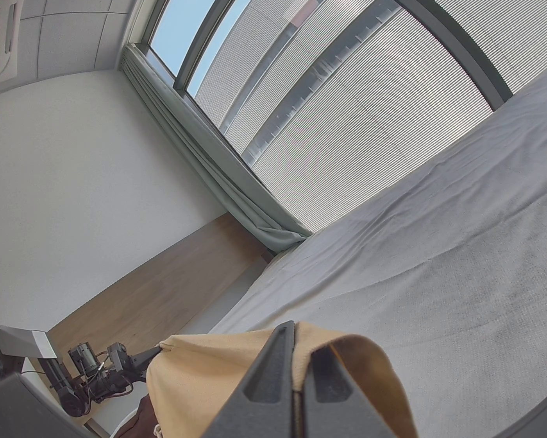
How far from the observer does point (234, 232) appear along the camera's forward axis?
4.591ft

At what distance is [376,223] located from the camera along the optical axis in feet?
1.935

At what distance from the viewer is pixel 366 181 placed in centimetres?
101.8

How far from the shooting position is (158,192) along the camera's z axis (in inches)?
50.67

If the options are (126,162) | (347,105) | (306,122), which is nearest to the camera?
(347,105)

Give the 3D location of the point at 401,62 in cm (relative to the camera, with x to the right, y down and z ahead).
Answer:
(60.3, -76.4, 70.4)

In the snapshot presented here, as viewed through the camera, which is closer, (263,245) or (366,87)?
(366,87)

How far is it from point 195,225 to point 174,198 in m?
0.246

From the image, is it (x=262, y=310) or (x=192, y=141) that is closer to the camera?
(x=262, y=310)

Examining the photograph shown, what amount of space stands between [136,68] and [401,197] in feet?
7.595

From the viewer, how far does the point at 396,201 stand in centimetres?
60.5

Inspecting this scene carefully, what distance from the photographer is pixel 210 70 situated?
4.173ft

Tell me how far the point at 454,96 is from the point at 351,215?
0.793m

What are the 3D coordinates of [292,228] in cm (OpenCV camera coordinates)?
(11.8, 6.3, 128.6)

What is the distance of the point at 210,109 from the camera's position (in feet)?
4.564

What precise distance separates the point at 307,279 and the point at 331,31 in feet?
3.976

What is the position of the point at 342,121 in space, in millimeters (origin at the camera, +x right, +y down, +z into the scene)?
(355, -518, 967)

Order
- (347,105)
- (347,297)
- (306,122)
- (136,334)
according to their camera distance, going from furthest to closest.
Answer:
(306,122), (347,105), (136,334), (347,297)

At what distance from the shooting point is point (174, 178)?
1422 millimetres

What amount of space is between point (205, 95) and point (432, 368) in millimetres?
1789

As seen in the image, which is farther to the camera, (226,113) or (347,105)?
(226,113)

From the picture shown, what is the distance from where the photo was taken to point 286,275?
0.862 meters

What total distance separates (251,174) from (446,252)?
1.144m
